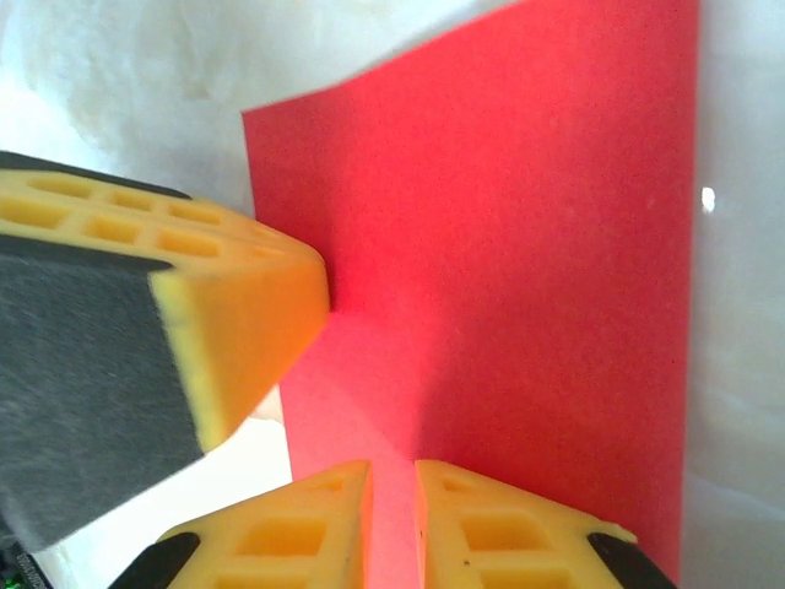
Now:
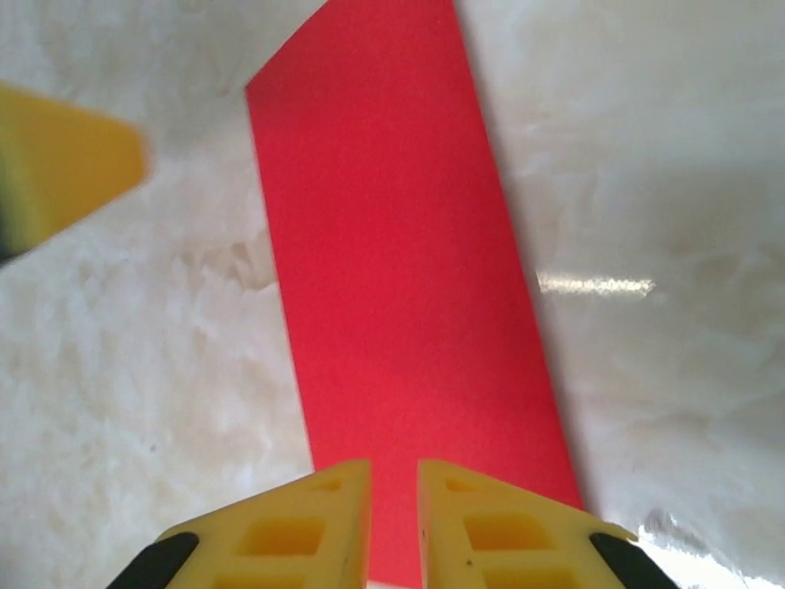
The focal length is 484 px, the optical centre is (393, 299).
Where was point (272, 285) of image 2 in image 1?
[272, 422]
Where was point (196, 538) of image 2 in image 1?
on the gripper
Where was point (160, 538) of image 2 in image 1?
on the gripper
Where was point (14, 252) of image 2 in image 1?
moved
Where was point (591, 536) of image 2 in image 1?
on the gripper
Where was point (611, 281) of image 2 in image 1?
out of view
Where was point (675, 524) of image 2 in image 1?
out of view
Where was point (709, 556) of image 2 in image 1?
out of view
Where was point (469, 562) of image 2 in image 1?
on the gripper
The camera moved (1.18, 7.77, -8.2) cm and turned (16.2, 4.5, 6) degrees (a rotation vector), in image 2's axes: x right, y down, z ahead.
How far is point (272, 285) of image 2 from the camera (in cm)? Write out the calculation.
In image 1: (272, 422)
Lens distortion: small
Corrected for the turn = (272, 422) rotated by (-16.2, -4.5, -6) degrees = (235, 606)
Parallax in y = 606 - 285 = 321 px
Pixels from centre = 606 - 299 = 307 px
Depth = (focal length × move down - pixels from centre × move ahead) / parallax = (484 × 7.77 - 307 × (-8.2)) / 321 = (3760.68 - (-2517.4)) / 321 = 6278.08 / 321 = 19.6 cm
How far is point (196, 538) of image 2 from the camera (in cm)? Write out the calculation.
In image 1: it moves with the camera, so can't triangulate
Estimated depth ≈ 6.3 cm
